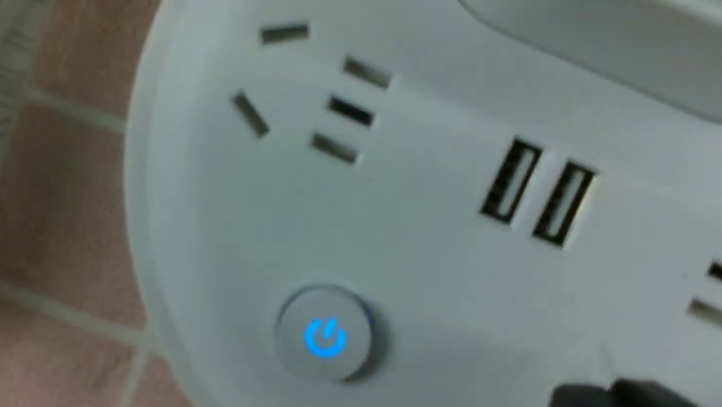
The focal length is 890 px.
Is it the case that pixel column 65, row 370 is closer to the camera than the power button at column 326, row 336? No
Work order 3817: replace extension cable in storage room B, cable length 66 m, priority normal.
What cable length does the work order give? 66 m
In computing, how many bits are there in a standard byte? Eight bits
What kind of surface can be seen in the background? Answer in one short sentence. There is a reddish-brown tiled surface with pale grout lines.
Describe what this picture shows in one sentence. A close-up, slightly blurry view of a white power strip with socket slots, two USB ports and a round button with a glowing blue power symbol.
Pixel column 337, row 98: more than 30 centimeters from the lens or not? No
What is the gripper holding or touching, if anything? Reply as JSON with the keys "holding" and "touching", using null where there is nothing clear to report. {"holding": null, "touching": null}
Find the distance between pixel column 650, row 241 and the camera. Approximately 14.1 centimeters
